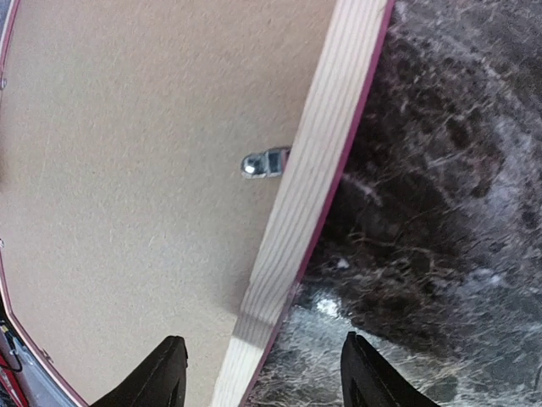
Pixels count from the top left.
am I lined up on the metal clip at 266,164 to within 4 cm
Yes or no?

no

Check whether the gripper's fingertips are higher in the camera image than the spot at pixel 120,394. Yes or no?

yes

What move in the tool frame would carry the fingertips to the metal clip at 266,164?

right by 0.1 cm; up by 5.7 cm; forward by 3.3 cm

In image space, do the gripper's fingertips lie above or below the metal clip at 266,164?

below

